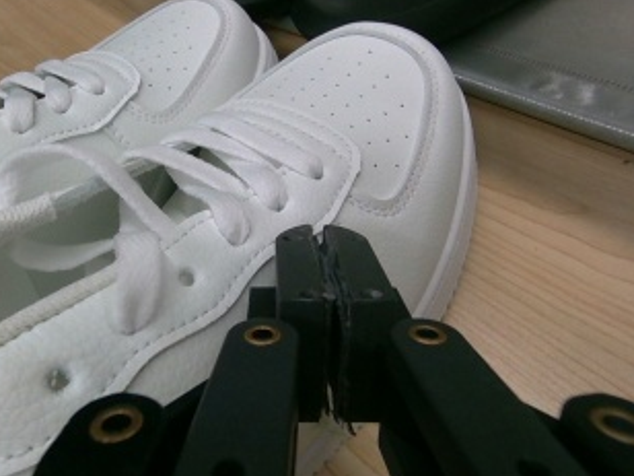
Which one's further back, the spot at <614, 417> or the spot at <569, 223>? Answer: spot at <569, 223>
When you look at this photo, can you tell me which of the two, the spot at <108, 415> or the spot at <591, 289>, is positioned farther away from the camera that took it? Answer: spot at <591, 289>
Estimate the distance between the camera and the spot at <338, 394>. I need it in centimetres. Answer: 8.1
